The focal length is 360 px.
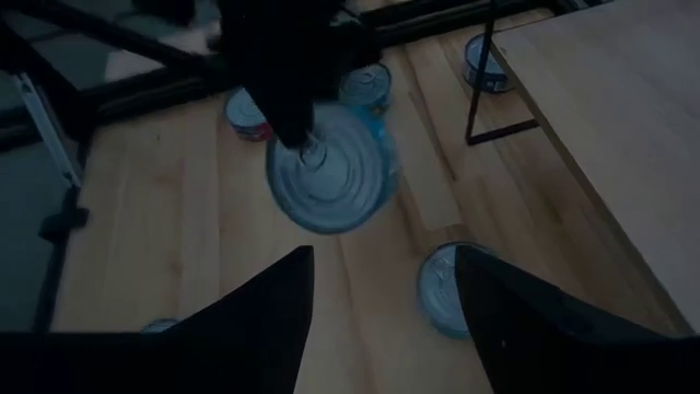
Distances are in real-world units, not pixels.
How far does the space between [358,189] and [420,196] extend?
208mm

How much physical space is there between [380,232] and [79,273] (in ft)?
1.180

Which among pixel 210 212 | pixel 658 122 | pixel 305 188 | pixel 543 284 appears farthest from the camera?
pixel 210 212

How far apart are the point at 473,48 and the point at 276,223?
0.349 metres

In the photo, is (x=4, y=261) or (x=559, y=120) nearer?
(x=559, y=120)

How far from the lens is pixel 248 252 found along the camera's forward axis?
0.401 meters

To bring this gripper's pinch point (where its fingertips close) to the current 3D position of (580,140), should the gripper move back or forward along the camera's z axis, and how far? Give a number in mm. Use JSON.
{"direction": "forward", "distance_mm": 135}

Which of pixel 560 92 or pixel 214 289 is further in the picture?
pixel 214 289

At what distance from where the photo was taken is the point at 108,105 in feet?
1.789

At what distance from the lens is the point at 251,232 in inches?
16.25

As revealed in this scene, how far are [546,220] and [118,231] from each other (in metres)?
0.502

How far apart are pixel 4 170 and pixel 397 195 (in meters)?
0.584

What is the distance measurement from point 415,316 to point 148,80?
53.1 centimetres

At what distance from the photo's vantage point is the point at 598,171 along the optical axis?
0.231 meters

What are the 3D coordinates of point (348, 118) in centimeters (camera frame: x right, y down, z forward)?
(-0.2, -4.8, 21.0)

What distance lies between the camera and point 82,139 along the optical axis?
52.3cm

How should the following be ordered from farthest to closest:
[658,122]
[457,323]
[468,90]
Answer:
[468,90]
[457,323]
[658,122]

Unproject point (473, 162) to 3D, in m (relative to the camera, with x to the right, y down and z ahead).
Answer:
(0.145, -0.044, 0.420)

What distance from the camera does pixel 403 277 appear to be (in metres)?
0.363

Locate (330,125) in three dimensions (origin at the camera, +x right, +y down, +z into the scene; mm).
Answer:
(-12, -45, 217)

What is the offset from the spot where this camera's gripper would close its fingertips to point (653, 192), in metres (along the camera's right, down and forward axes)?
(0.179, -0.023, 0.110)

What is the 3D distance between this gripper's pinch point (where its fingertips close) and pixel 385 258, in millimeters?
270

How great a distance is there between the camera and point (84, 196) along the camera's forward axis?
1.564ft

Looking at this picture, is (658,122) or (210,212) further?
(210,212)

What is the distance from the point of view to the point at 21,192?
49.6 cm

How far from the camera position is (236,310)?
64 millimetres

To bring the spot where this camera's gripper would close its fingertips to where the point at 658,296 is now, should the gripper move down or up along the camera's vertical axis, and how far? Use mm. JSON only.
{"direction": "down", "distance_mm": 35}
